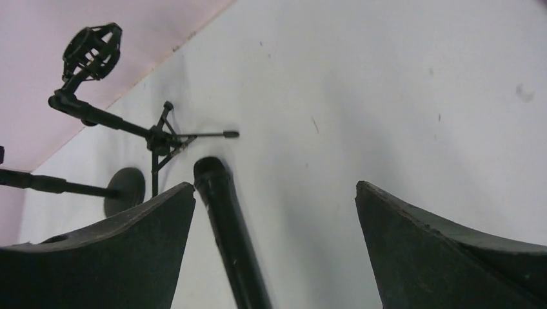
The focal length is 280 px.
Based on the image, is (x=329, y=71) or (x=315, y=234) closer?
(x=315, y=234)

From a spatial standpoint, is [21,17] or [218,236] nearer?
[218,236]

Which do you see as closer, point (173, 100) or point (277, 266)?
point (277, 266)

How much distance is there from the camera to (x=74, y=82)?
0.320 m

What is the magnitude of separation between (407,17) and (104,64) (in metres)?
0.374

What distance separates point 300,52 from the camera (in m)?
0.396

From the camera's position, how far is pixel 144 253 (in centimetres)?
9.4

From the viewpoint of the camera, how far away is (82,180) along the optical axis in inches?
24.84

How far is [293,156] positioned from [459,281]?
29.2 centimetres

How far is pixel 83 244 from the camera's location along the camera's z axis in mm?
67

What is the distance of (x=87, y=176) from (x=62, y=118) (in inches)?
7.17

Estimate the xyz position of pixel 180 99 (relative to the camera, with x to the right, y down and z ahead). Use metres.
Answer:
(-0.178, -0.105, 0.518)

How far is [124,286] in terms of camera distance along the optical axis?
8.1 cm

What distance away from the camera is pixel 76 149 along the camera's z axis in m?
0.690

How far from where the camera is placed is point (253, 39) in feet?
1.498

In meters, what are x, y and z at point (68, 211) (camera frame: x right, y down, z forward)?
(-0.476, 0.128, 0.629)

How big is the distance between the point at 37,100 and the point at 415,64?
75.9 centimetres

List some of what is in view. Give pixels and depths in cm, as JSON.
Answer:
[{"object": "black microphone", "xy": [226, 225], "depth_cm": 34.2}]
